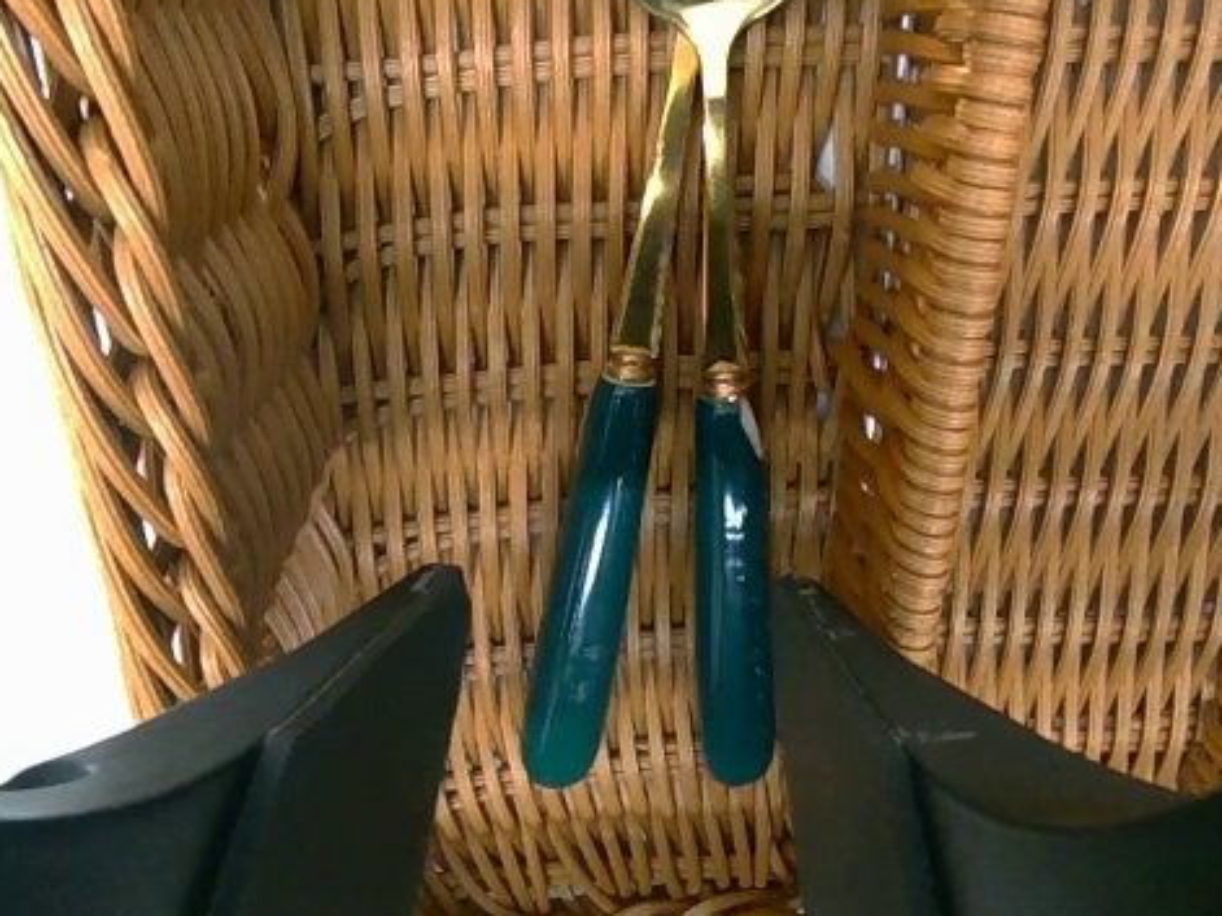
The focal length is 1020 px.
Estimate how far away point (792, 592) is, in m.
0.135
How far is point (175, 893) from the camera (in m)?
0.064
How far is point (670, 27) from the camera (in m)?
0.148
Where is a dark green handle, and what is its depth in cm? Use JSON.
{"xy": [579, 639], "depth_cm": 18.0}
